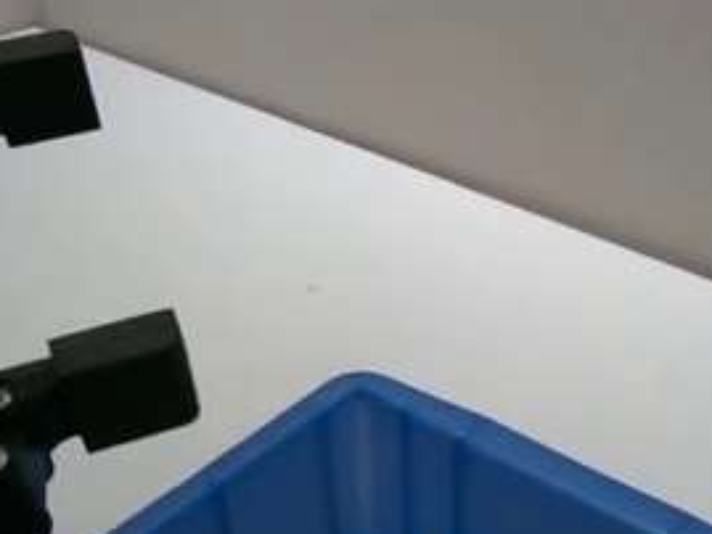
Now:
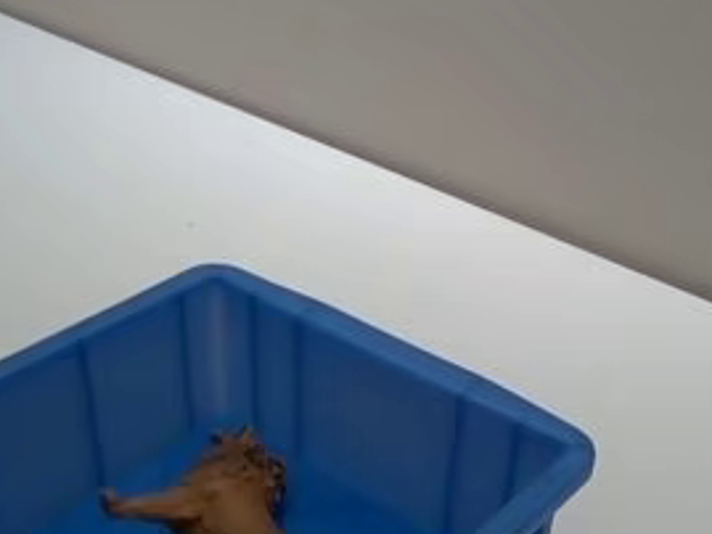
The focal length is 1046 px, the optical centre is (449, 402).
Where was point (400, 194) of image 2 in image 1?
[542, 240]
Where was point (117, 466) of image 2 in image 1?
out of view
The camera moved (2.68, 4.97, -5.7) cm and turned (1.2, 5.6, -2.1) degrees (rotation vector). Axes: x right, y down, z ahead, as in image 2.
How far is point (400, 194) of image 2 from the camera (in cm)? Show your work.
Match in image 1: (542, 240)
Lens distortion: small
Corrected for the turn = (542, 240) rotated by (-1.2, -5.6, 2.1) degrees = (445, 265)
Shift in y = 265 - 194 = 71 px
Pixels from centre = 265 - 402 = -137 px
Depth = (focal length × move down - pixels from centre × move ahead) / shift = (1046 × 4.97 - (-137) × (-5.7)) / 71 = (5198.62 - 780.9) / 71 = 4417.72 / 71 = 62.2 cm
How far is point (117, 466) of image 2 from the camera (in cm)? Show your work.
Match in image 1: out of view, so can't triangulate
Depth ≈ 39.9 cm
